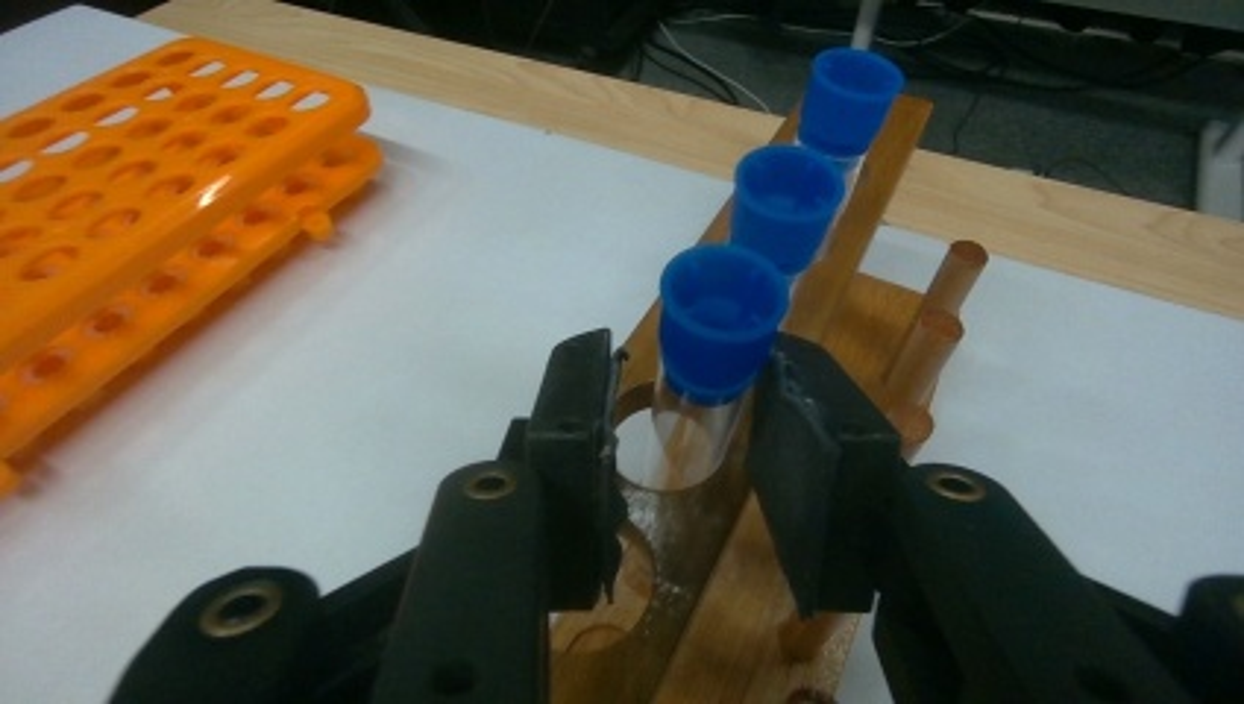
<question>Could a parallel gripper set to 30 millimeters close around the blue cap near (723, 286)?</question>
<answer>yes</answer>
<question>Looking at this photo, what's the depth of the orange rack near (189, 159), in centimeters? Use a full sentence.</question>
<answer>Along the camera's viewing axis, the orange rack near (189, 159) is 24.1 centimeters out.</answer>
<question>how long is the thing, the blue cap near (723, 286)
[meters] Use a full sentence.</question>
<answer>From one end to the other, the blue cap near (723, 286) is roughly 0.018 meters.</answer>
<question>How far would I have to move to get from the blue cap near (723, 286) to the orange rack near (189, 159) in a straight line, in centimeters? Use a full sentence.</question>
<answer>Between the blue cap near (723, 286) and the orange rack near (189, 159), the distance is 25.2 centimeters.</answer>
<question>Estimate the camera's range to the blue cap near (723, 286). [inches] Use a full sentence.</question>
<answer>In this image, the depth of the blue cap near (723, 286) is roughly 2.8 inches.</answer>
